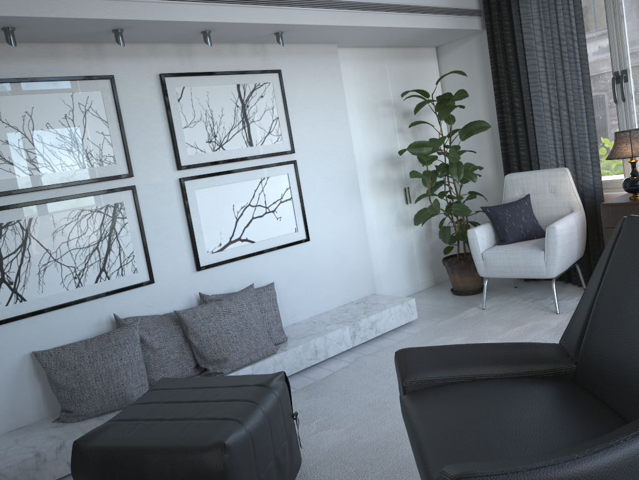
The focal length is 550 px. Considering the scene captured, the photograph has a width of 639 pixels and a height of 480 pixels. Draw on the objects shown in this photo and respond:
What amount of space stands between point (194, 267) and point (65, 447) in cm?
109

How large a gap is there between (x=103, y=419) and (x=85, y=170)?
3.83 feet

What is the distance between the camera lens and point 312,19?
10.3 feet

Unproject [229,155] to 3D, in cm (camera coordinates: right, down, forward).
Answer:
(-52, -36, 321)

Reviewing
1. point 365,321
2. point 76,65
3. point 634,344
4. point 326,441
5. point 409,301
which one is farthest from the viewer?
point 409,301

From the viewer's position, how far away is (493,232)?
369cm

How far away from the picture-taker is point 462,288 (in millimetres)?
4004

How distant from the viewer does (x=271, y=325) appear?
309 cm

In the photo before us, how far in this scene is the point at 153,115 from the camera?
295 centimetres

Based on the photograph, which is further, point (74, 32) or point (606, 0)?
point (606, 0)

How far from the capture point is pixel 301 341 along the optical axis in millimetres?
3088

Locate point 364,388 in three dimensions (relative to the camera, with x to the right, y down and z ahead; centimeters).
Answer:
(22, 83, 268)

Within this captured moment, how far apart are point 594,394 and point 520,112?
2.74 m

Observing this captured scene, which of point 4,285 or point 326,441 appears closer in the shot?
point 326,441

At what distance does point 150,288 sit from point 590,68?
308cm

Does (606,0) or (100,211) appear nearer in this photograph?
(100,211)

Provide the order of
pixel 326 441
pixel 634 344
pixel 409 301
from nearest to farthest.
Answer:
pixel 634 344 < pixel 326 441 < pixel 409 301

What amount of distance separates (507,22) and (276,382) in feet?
10.1

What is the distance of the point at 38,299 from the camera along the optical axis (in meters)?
2.58

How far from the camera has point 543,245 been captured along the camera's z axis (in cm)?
339

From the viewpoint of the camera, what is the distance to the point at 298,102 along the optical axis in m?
3.54

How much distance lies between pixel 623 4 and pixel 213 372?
3.25 m

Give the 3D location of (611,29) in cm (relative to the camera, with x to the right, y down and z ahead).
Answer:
(183, -118, 346)
